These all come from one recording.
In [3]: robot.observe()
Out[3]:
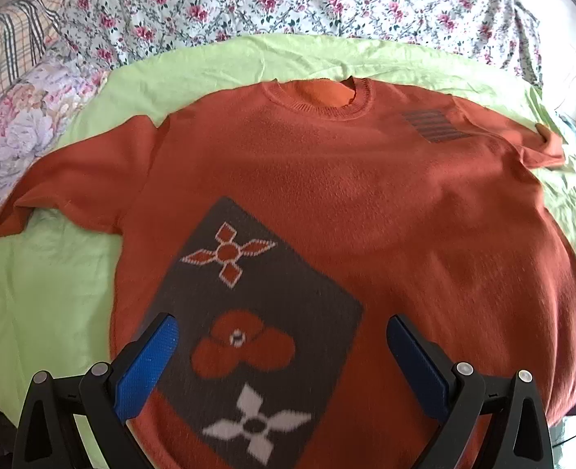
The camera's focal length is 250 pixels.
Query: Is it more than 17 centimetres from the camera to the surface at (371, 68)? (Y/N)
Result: Y
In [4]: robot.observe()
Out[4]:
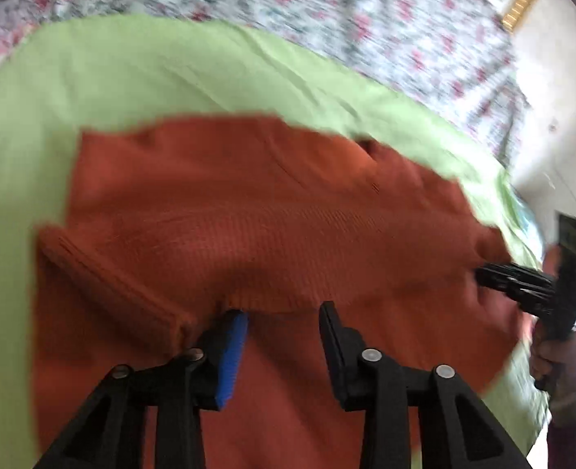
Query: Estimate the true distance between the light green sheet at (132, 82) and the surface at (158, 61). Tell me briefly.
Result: Straight line: 4.8 centimetres.
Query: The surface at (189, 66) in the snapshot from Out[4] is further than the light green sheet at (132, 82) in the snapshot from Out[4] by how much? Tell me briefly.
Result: 3.7 centimetres more distance.
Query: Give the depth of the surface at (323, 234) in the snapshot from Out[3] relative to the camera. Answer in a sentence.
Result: It's 20.4 centimetres away.
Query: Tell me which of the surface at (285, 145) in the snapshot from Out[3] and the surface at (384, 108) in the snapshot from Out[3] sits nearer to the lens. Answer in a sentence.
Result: It looks like the surface at (285, 145) in the snapshot from Out[3] is nearer.
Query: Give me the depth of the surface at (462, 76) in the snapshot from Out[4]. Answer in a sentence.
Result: I'd say 39.3 centimetres.
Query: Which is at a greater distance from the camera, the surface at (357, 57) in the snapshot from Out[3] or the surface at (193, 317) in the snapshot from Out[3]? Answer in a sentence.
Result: The surface at (357, 57) in the snapshot from Out[3] is deeper.
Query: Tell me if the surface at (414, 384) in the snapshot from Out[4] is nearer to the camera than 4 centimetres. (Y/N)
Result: N
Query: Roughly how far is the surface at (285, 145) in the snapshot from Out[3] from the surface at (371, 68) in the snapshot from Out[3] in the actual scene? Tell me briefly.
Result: Approximately 29.7 centimetres.
